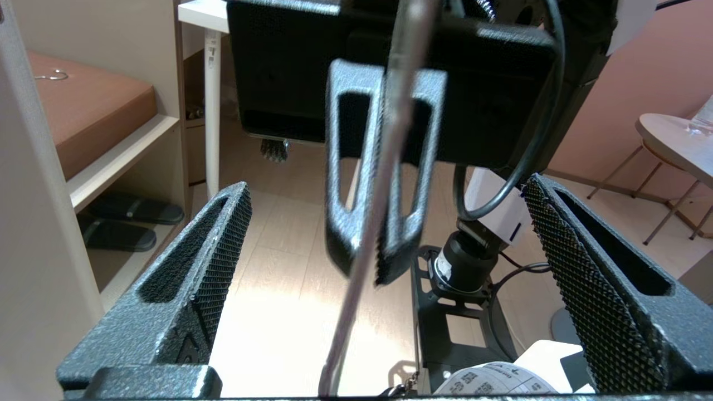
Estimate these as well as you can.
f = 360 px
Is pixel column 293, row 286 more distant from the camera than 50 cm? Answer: yes
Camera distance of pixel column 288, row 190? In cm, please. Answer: ~155.8 cm
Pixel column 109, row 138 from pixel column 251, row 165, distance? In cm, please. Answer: ~81.0 cm
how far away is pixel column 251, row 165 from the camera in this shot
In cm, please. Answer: ~161.7 cm
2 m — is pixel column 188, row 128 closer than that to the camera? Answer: yes
